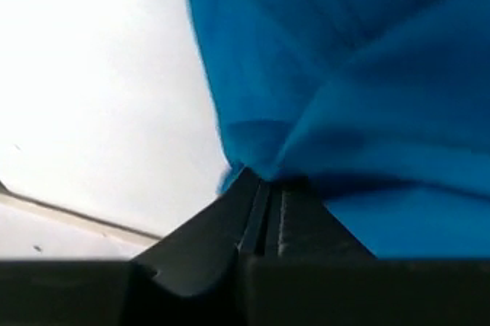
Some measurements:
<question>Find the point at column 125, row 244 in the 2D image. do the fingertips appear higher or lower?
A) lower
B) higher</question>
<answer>B</answer>
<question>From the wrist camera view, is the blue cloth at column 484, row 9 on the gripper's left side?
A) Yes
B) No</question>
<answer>B</answer>
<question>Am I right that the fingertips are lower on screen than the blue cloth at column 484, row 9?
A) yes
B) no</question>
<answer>A</answer>
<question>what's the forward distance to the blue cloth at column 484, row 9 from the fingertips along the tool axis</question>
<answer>0.006 metres</answer>
